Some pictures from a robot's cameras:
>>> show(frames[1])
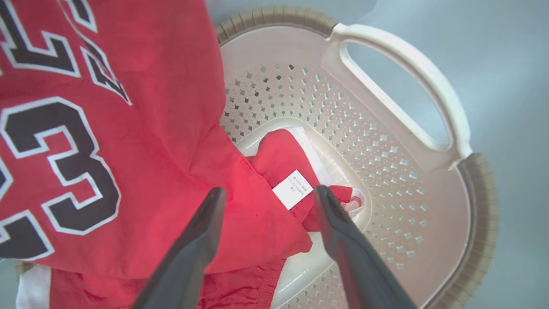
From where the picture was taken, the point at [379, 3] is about 284 mm away.
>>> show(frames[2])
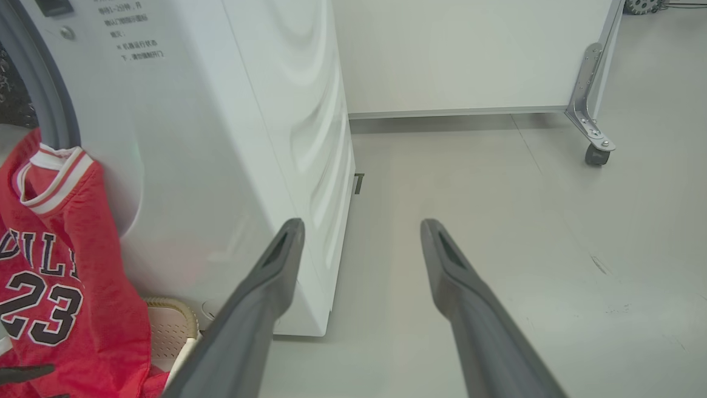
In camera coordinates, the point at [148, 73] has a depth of 176 mm.
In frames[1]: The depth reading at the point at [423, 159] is 148 mm.
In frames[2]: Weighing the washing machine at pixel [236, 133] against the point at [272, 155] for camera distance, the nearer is the washing machine at pixel [236, 133].
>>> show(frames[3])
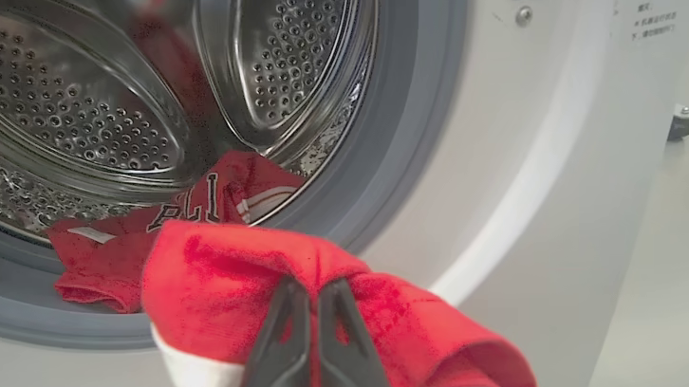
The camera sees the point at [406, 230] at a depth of 227 mm.
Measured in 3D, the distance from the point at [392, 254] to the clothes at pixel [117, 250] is 174 mm.
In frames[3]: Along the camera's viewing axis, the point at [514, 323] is 279 mm out.
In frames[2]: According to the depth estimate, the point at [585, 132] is 672 mm from the camera.
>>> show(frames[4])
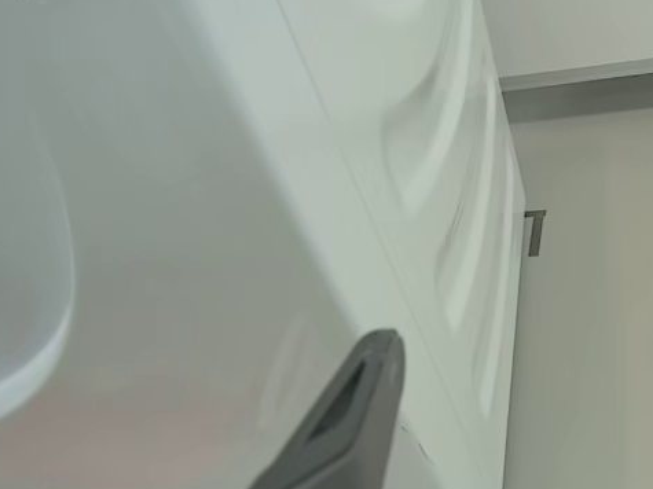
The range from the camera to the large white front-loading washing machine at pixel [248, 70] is 226 mm.
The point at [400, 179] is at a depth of 345 mm.
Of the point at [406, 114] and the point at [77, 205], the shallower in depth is the point at [77, 205].
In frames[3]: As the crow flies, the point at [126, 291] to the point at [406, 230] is 156 mm.
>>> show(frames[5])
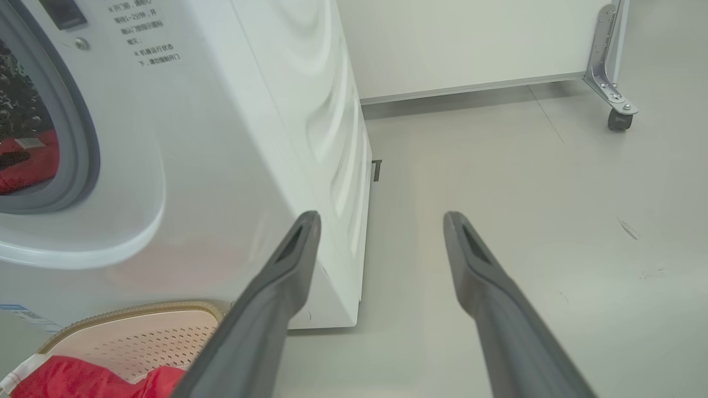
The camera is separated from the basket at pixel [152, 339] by 400 mm.
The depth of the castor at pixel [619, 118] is 623 mm.
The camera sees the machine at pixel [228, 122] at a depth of 214 mm.
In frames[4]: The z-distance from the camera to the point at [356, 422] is 85 mm.
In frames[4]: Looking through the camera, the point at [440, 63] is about 455 mm away.
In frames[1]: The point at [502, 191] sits 248 mm from the camera.
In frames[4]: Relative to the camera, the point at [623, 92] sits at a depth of 859 mm.
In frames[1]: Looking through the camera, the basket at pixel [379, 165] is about 194 mm away.
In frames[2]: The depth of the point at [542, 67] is 693 mm.
